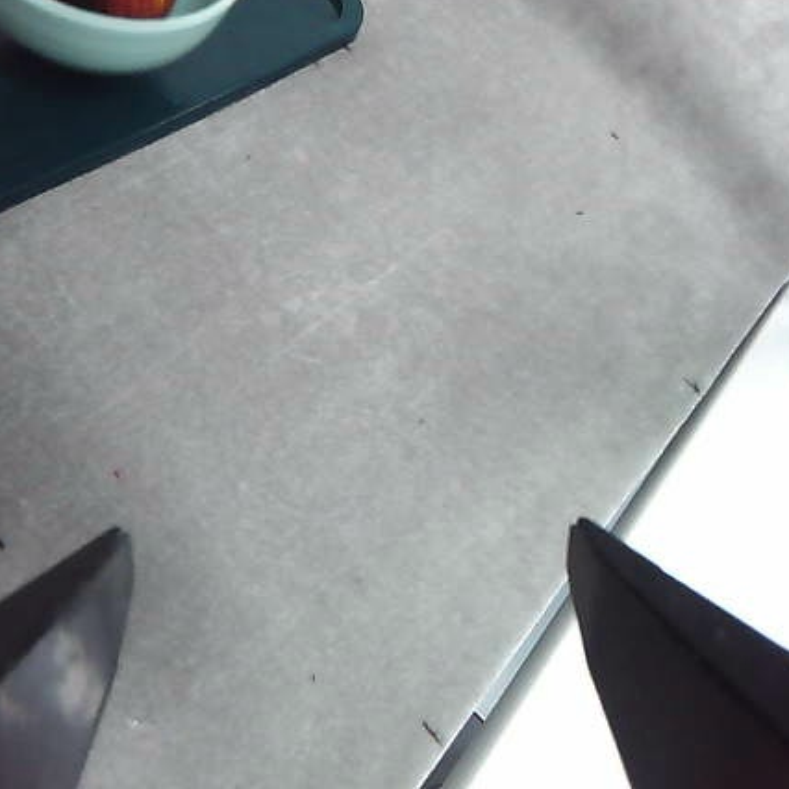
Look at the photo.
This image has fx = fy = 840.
what's the forward distance to the bowl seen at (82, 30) from the fingertips along the gripper's pointing direction
Answer in mm.
220

Measure the sideways offset of the bowl from the jaws. Answer in mm.
left 99

Given the wrist camera frame, should the end effector be moved up or down to point directly at the bowl?
up

